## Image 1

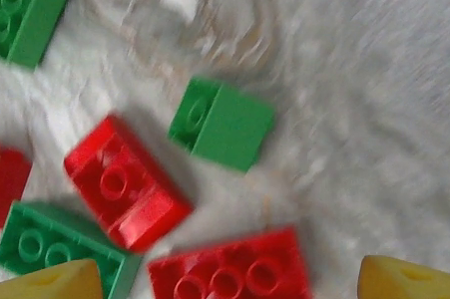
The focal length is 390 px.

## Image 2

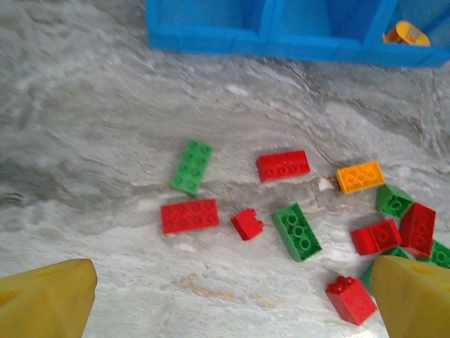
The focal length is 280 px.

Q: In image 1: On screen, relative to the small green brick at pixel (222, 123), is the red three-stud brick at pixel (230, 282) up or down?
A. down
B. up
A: A
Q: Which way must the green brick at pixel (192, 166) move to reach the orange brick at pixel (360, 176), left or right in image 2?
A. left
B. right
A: B
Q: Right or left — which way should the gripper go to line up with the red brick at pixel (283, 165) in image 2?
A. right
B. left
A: A
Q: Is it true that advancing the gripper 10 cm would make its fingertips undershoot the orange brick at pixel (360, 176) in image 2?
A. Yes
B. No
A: A
